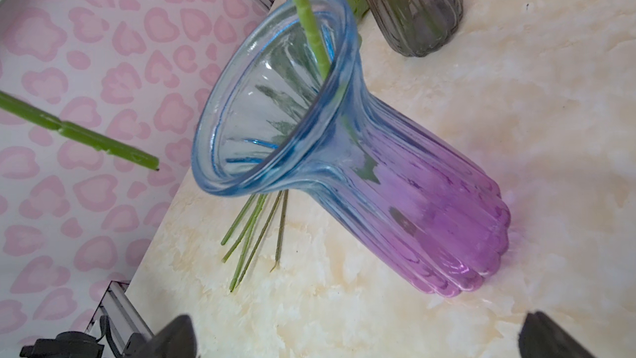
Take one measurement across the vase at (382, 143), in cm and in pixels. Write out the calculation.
Actual size ≈ 20.2 cm
Endpoints: (224, 70), (500, 198)
Apparent size = √((500 - 224)² + (198 - 70)²) = 304 px
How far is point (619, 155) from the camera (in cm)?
24.3
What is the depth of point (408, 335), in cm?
27.9
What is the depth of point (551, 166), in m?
0.268
